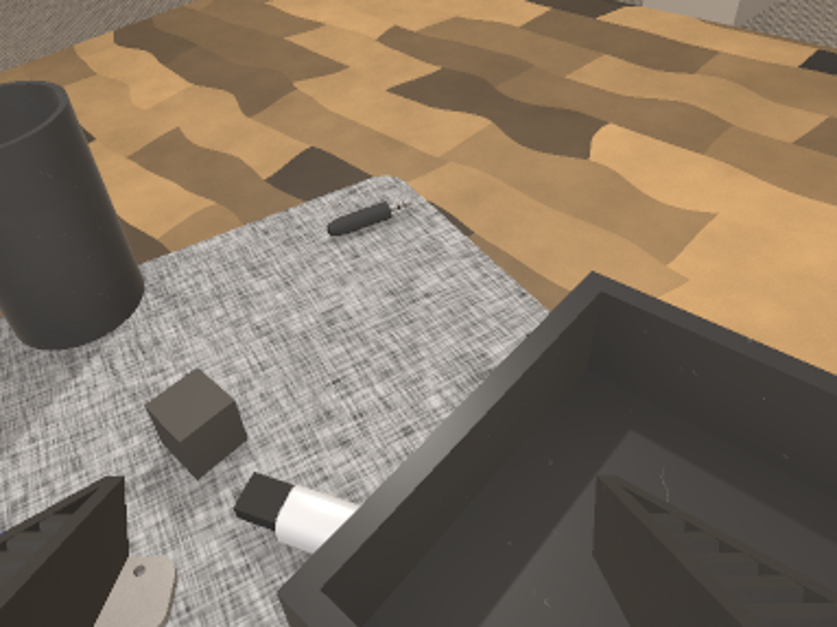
### Distance and direction, both horizontal and vertical, from the gripper's aim to the plug seen at (363, 217) in inches?
0.1 inches to the right and 1.1 inches up, then it's aligned.

### what move, relative to the hand itself, reaches the key seen at (136, 612)
(Unit: inches)
2.7 inches to the left, 3.3 inches down and 3.6 inches forward in the gripper frame.

### Left or right of the gripper: the block seen at (197, 422)?
left

### Which way and how far, horizontally and vertically, to line the fingers up with the mug seen at (29, 210) in inches?
5.1 inches to the left and 1.5 inches up, then it's aligned.

### What is the current distance between the fingertips and the plug seen at (291, 512) in inches?
4.8 inches.

